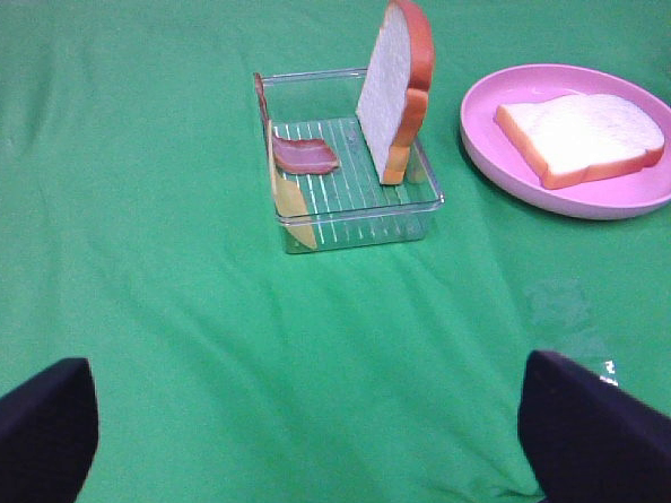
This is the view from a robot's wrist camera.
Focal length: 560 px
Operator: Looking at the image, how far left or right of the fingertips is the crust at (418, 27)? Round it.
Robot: The left-right offset of the crust at (418, 27) with respect to the end effector is 0.09 meters right.
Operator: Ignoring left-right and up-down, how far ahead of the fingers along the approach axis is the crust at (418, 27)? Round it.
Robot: The approach-axis offset between the TCP and the crust at (418, 27) is 0.36 meters.
